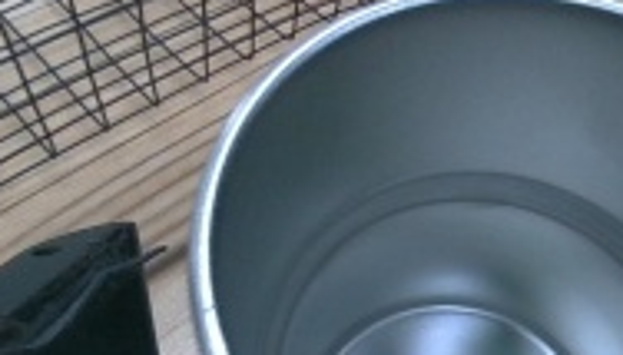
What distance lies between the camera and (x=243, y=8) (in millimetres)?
217

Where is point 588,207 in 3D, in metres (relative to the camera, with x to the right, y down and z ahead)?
(0.048, 0.005, 0.119)

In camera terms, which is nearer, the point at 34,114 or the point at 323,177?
the point at 323,177

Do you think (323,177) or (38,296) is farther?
(323,177)

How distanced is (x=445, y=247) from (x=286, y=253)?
0.04 metres

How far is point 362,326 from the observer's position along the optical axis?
0.462 feet

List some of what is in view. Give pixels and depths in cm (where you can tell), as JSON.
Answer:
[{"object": "basket", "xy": [11, 11]}, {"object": "cup", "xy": [541, 310], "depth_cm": 13.4}]

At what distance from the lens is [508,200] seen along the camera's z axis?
126 mm

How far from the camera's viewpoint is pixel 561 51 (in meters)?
0.10

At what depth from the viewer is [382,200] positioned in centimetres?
12.2

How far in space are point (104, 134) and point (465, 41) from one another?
11.3 centimetres

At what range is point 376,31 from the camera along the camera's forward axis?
98 mm

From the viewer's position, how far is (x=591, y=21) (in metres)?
0.10

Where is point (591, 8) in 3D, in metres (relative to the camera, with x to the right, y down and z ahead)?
(0.039, -0.024, 0.098)

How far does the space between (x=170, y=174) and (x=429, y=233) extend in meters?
0.08

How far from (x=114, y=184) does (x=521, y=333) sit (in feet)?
0.33

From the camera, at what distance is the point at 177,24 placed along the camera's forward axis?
0.696 feet

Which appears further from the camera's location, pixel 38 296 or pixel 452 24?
pixel 452 24
